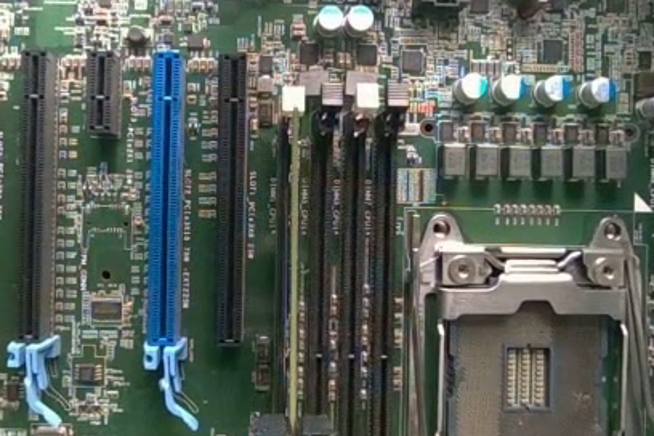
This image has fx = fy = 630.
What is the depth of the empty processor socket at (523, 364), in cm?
20.9
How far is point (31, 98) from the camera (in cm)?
19.6
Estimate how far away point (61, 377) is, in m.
0.202
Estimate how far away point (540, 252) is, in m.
0.201
